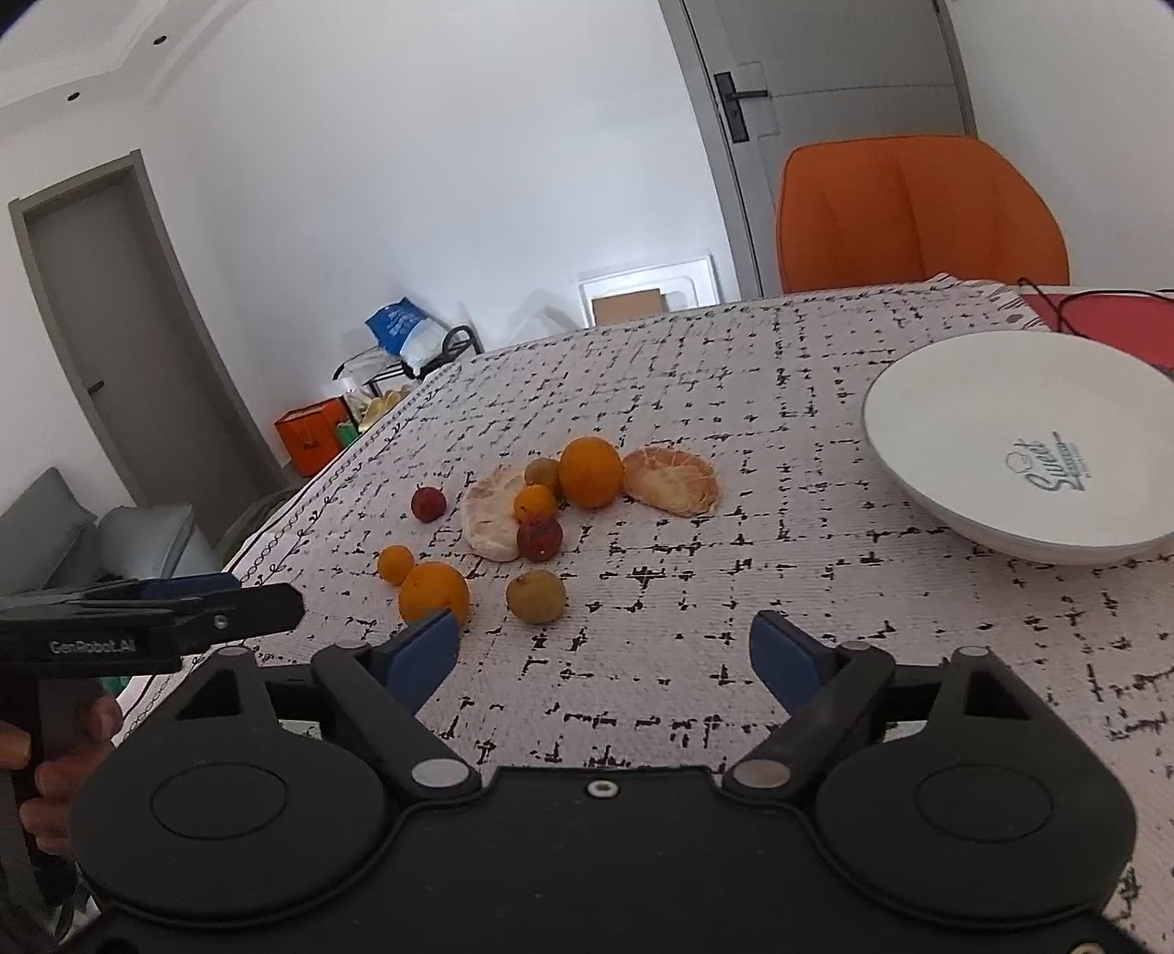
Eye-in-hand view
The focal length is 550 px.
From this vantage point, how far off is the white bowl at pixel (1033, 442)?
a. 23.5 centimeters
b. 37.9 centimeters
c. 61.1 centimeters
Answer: a
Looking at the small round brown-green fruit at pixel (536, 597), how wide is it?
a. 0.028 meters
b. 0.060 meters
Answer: a
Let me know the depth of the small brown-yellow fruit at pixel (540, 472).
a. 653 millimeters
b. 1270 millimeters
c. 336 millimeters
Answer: c
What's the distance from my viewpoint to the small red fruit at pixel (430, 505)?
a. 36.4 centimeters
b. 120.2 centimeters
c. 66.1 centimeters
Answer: a
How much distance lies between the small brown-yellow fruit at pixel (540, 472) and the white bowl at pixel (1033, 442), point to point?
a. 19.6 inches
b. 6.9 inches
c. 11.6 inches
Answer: c
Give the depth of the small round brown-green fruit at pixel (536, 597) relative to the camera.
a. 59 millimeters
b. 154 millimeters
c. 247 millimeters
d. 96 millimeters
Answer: c
